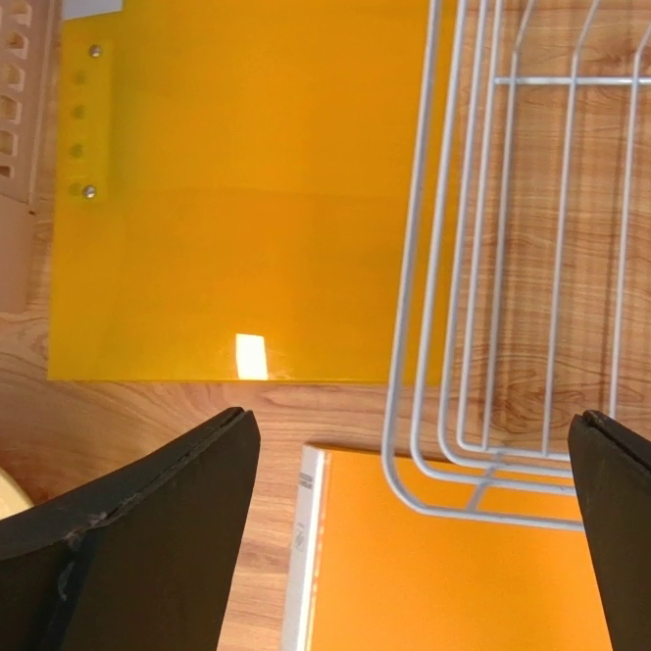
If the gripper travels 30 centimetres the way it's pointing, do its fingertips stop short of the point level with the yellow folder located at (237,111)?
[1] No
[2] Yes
[1]
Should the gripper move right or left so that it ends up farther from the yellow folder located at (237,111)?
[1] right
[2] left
[1]
